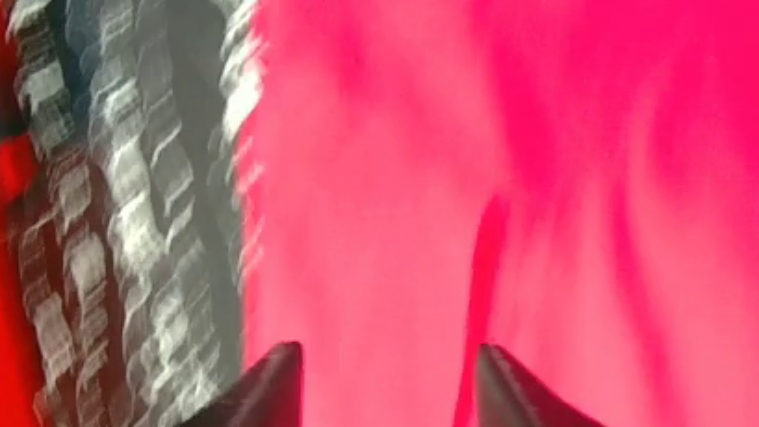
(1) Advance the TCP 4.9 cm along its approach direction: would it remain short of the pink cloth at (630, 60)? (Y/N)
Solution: Y.
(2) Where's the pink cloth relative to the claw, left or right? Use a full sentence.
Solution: To line up with the pink cloth, the gripper must shift right.
